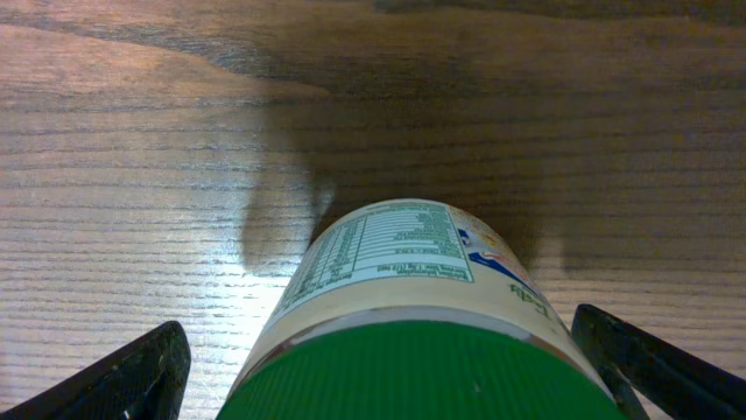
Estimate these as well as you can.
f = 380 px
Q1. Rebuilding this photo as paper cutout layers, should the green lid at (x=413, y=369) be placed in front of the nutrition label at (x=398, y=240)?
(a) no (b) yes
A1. b

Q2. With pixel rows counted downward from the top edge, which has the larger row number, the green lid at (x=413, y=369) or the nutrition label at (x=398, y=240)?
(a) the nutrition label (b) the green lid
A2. b

